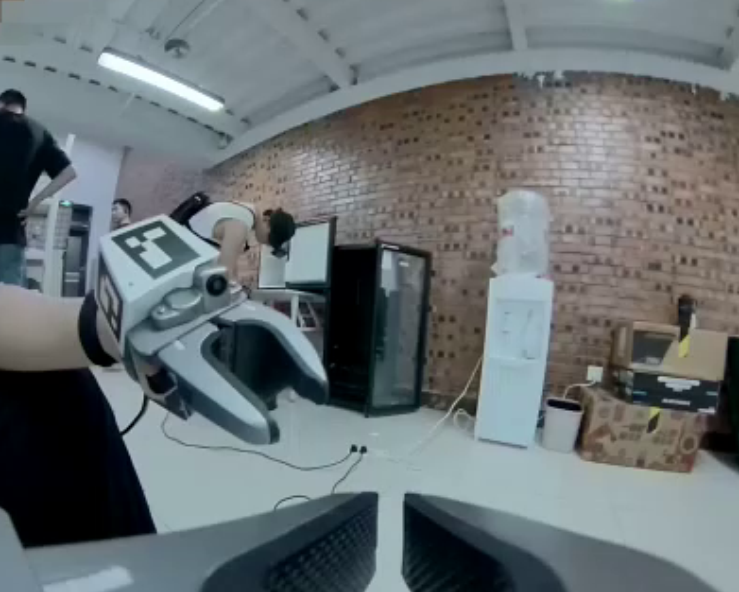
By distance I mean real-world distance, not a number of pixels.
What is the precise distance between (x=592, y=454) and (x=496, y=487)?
60.2 centimetres

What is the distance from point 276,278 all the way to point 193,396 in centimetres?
213.5

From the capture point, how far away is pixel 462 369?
5.721ft

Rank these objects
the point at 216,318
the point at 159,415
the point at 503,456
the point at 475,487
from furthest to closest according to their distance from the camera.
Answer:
the point at 159,415, the point at 503,456, the point at 475,487, the point at 216,318

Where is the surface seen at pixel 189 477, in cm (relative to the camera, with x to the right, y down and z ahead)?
(-67.7, 62.7, 81.8)

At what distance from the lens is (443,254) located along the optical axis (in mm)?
1875

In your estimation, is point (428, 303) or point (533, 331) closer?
point (533, 331)

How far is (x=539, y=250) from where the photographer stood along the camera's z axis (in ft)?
4.336

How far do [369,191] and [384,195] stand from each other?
0.469 ft

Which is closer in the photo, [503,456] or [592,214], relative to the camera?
[503,456]

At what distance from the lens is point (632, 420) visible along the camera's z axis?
914 mm

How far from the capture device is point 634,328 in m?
1.012

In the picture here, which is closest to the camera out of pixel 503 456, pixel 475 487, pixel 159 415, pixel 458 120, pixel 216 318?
pixel 216 318

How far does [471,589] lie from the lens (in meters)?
0.049

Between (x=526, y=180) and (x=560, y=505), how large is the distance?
5.849ft

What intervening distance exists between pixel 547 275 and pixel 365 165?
159.6 centimetres

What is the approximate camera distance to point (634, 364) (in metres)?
0.982

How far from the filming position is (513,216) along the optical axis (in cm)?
136.4

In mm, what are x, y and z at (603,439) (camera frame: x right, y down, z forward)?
(1096, 623, 963)

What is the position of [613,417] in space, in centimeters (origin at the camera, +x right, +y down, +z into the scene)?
(112.4, 50.8, 96.4)

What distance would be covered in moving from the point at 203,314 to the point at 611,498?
1326mm

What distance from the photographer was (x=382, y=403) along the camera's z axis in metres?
1.683

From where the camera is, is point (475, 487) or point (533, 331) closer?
point (475, 487)
